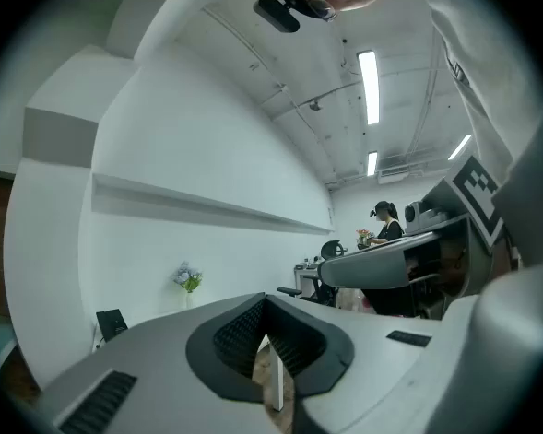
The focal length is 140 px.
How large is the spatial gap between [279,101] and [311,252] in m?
2.640

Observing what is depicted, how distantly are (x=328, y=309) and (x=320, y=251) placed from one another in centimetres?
347.2

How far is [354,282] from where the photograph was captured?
9.8cm

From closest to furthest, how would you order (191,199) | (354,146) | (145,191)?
(145,191), (191,199), (354,146)

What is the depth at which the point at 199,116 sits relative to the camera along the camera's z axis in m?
0.866

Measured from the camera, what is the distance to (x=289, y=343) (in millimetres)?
68

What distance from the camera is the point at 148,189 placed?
0.601 meters

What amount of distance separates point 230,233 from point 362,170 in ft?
15.419

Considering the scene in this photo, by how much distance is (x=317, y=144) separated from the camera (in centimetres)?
268.4

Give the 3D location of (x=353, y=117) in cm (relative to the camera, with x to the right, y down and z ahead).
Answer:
(158.3, -192.7, 216.7)

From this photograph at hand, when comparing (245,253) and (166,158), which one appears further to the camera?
(245,253)

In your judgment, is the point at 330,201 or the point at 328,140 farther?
the point at 330,201

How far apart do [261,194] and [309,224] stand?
4.396 ft

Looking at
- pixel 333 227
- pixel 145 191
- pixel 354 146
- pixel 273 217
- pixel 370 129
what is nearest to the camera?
pixel 145 191

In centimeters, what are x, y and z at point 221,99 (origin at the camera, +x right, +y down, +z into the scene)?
(-47.7, -117.1, 109.9)

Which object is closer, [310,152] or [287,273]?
[287,273]

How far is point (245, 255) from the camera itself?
1.239m

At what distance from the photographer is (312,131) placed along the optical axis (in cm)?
211.1

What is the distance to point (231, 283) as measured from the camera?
1050 mm

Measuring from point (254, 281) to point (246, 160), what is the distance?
116.7 centimetres

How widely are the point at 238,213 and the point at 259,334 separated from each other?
1215 mm

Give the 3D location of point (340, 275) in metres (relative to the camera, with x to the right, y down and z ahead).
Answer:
(0.059, 0.050, 0.107)

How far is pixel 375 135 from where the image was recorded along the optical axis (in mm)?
2580
